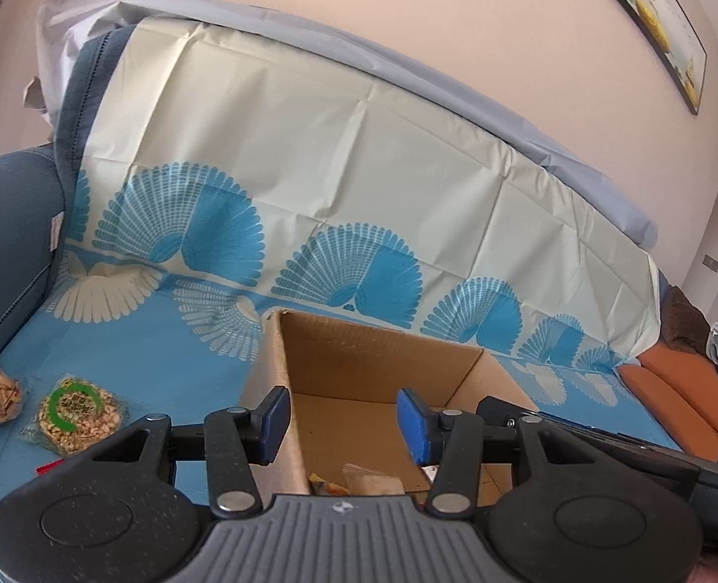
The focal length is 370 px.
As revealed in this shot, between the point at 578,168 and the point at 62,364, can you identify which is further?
the point at 578,168

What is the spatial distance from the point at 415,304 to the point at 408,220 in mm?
159

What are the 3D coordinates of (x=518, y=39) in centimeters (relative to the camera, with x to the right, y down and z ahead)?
(40.8, -64.2, 69.7)

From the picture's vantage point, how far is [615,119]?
863 mm

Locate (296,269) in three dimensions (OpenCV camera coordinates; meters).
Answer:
(-0.097, -0.034, 0.568)

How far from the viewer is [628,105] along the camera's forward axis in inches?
33.93

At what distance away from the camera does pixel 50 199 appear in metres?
0.347

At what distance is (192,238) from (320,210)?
0.657 feet

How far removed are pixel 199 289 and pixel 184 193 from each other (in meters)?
0.145

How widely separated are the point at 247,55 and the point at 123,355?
1.514ft

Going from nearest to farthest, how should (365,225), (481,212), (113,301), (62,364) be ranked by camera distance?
(62,364) → (113,301) → (365,225) → (481,212)

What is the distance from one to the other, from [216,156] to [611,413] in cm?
105.8

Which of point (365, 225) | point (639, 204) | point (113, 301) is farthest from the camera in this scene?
point (639, 204)

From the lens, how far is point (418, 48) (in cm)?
65.4

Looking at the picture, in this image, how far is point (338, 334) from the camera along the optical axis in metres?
0.372

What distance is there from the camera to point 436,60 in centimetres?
67.4

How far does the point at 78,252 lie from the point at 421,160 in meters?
0.580

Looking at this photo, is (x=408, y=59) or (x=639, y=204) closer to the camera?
(x=408, y=59)

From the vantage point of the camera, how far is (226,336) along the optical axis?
0.472 m

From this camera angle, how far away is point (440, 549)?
4.7 centimetres

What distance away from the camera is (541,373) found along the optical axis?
0.798 meters

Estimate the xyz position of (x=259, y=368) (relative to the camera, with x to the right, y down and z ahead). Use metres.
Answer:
(-0.092, 0.070, 0.322)

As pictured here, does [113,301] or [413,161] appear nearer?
[113,301]
